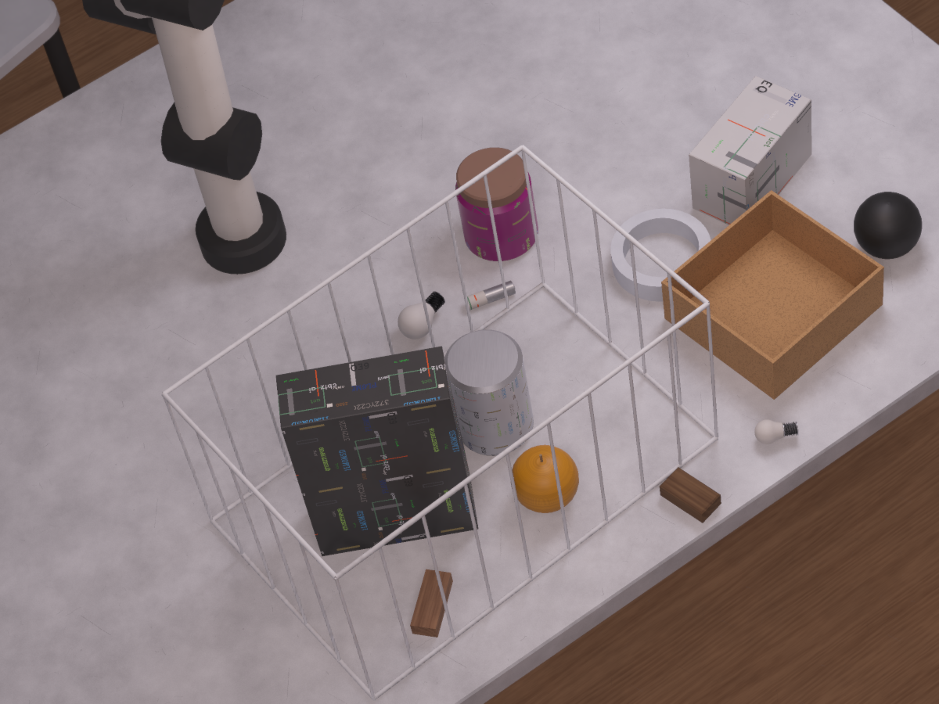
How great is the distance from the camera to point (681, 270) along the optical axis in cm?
231.0

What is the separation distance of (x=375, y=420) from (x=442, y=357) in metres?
0.081

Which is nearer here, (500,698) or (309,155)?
(309,155)

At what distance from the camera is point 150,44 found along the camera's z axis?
385.4 centimetres

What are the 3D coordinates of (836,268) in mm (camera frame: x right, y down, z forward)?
(361, -82, 2346)

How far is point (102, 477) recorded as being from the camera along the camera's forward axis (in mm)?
2316

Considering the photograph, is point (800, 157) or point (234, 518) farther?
point (800, 157)

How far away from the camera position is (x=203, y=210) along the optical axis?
2.462 meters

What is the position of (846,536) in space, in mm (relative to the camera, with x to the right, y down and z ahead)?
(497, 244, 3140)

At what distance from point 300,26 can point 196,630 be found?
30.44 inches

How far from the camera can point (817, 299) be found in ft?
7.668

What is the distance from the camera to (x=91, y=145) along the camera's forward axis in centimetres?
258.6

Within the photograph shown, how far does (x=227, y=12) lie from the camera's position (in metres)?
2.685

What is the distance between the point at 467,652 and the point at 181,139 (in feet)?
1.903

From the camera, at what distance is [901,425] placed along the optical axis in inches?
127.34

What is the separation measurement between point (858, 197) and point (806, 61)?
0.198 meters

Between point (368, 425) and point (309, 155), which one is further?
point (309, 155)
